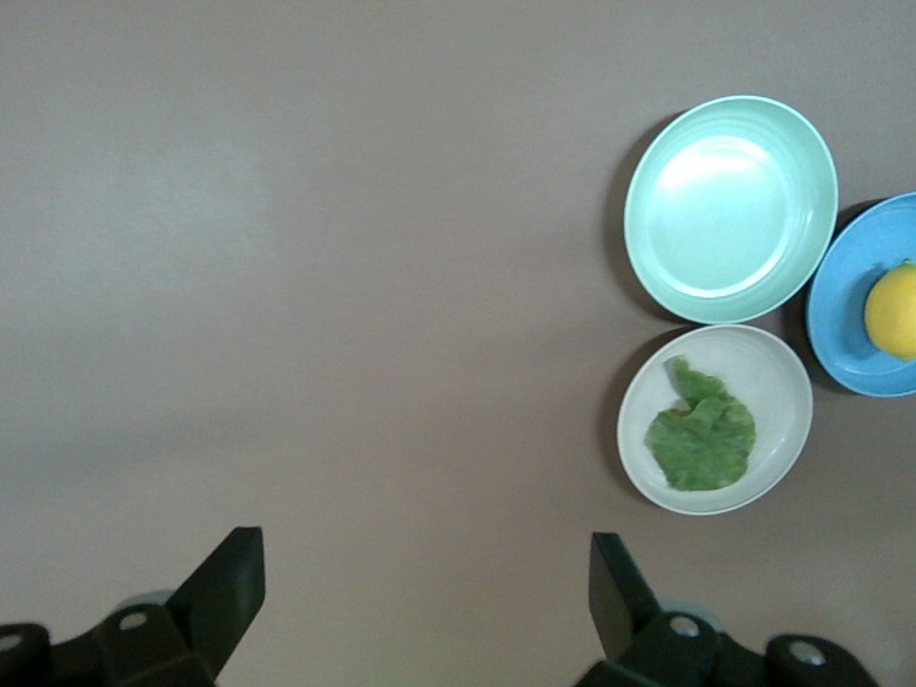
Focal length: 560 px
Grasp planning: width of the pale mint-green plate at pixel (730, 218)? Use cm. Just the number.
19
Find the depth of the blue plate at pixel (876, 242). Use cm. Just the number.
53
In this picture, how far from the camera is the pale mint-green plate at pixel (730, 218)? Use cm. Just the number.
51
